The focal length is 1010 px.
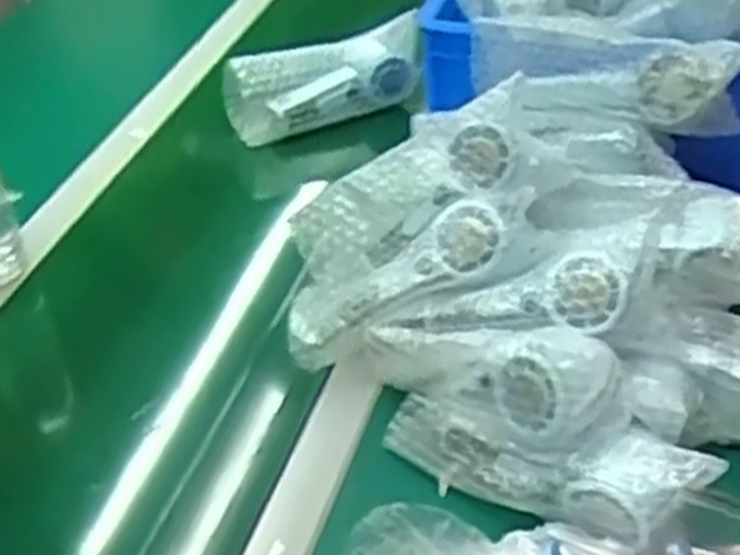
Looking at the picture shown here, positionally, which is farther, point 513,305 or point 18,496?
point 18,496

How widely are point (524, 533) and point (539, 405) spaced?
0.257 feet

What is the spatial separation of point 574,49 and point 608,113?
0.180 feet

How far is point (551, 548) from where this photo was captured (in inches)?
23.35

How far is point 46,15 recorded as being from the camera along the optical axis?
5.368 ft

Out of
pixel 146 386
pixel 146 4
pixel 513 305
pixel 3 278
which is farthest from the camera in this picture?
pixel 146 386

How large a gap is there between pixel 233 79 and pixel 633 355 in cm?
52.6

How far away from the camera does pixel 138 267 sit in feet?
6.467

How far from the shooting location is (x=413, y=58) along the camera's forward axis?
40.01 inches

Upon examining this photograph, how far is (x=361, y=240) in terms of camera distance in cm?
77.0

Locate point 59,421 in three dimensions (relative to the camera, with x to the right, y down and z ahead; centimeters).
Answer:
(-30.7, 14.2, 99.0)

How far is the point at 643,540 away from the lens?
1.995ft

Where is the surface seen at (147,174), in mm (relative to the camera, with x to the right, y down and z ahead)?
(-397, -185, 1796)

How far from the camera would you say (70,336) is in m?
2.054

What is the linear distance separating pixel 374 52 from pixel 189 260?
100.6 centimetres

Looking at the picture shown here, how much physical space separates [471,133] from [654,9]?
7.81 inches

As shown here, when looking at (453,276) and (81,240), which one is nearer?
(453,276)

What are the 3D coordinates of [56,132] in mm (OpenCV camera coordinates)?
(-570, -264, 1824)

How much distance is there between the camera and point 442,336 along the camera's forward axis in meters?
0.675

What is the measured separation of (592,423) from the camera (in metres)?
0.632

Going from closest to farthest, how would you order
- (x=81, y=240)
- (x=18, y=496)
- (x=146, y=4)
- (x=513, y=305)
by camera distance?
1. (x=513, y=305)
2. (x=18, y=496)
3. (x=146, y=4)
4. (x=81, y=240)

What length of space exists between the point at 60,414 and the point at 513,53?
0.560 meters

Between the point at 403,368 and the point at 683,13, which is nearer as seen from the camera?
the point at 403,368
